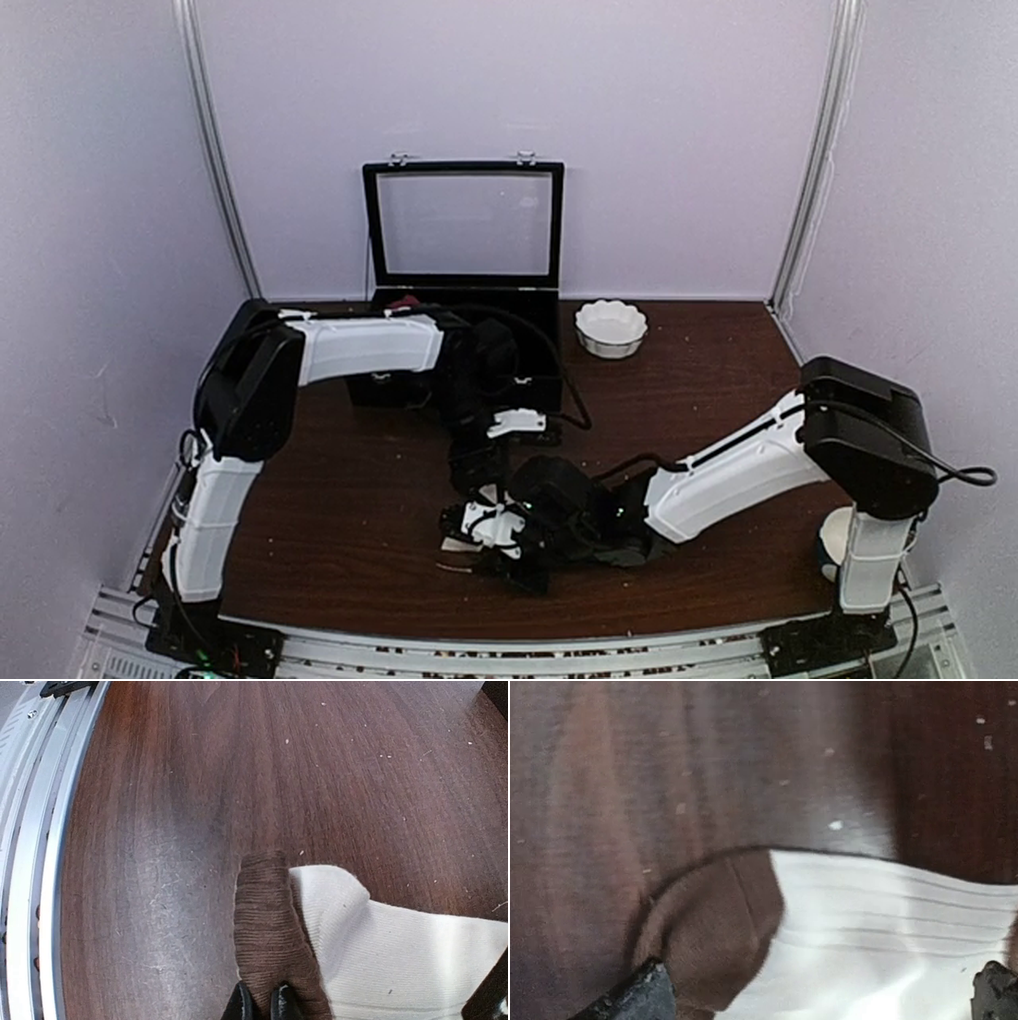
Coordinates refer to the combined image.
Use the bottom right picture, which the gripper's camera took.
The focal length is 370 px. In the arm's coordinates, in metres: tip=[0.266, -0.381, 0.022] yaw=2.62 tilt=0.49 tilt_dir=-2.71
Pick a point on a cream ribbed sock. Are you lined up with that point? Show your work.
Cream ribbed sock: at (897, 939)
Spot straight below the gripper: (807, 961)
Gap right in the image ≈ 0.032 m
Gap up in the image ≈ 0.004 m
Image right, in the arm's axes = (cos(yaw), sin(yaw)) = (cos(2.62), sin(2.62)) = (-0.867, 0.498)
Image up, in the arm's axes = (-sin(yaw), cos(yaw)) = (-0.498, -0.867)
Move = gap right × image right + gap up × image up = 0.032 × (-0.867, 0.498) + 0.004 × (-0.498, -0.867) = (-0.030, 0.012) m
Goal = tip + move = (0.266, -0.381) + (-0.030, 0.012) = (0.236, -0.369) m
Length of the move = √((-0.030)² + 0.012²) = 0.032 m
Lined up (within 0.02 m)? 0.032 ≥ 0.02, so no
